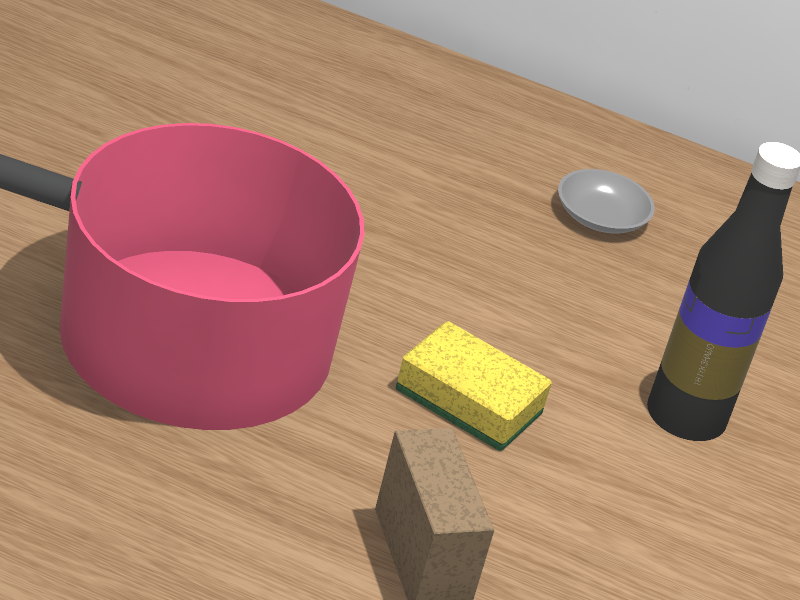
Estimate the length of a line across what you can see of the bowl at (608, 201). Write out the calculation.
Physical size ≈ 7.9 cm
Edge pixels: (558, 185), (651, 216)
Size in the image = sqrt((651 - 558)^2 + (216 - 185)^2) = 98 px
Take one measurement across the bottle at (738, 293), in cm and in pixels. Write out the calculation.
Physical size ≈ 5.9 cm
Edge pixels: (691, 275), (772, 306)
Size in the image = sqrt((772 - 691)^2 + (306 - 275)^2) = 87 px
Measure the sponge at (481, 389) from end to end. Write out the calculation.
Physical size ≈ 9.8 cm
Edge pixels: (413, 349), (533, 420)
Size in the image = sqrt((533 - 413)^2 + (420 - 349)^2) = 139 px
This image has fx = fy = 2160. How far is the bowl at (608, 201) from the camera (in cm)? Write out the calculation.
Depth = focal length * physical size / size in the image = 2160 * 7.9 / 98 = 174.1 cm
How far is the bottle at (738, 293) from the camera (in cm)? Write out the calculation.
Depth = focal length * physical size / size in the image = 2160 * 5.9 / 87 = 146.5 cm
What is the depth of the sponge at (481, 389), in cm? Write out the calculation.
Depth = focal length * physical size / size in the image = 2160 * 9.8 / 139 = 152.3 cm
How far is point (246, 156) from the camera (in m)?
1.55
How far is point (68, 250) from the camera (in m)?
1.46
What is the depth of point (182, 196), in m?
1.57
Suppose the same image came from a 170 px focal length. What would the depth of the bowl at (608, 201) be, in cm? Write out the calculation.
Depth = focal length * physical size / size in the image = 170 * 7.9 / 98 = 13.7 cm
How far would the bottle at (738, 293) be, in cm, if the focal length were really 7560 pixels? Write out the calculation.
Depth = focal length * physical size / size in the image = 7560 * 5.9 / 87 = 512.7 cm
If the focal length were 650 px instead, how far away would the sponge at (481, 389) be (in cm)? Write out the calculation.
Depth = focal length * physical size / size in the image = 650 * 9.8 / 139 = 45.8 cm
